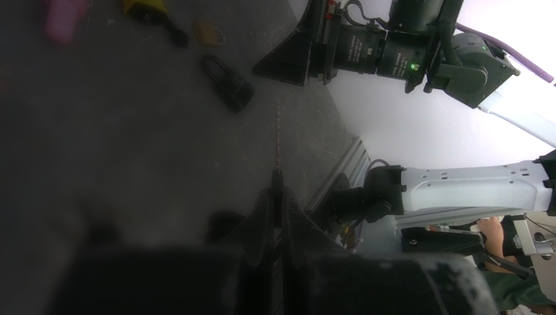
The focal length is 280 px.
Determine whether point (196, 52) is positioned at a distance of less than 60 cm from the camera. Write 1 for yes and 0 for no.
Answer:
1
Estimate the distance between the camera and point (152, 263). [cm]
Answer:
3.3 cm.
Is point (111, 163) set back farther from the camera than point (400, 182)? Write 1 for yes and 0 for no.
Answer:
0
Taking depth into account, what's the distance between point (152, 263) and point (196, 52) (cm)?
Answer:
42.2 cm.
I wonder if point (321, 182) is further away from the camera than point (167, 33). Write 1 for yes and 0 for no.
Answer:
1
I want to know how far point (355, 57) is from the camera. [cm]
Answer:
34.9 cm.
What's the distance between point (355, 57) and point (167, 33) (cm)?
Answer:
24.7 cm.
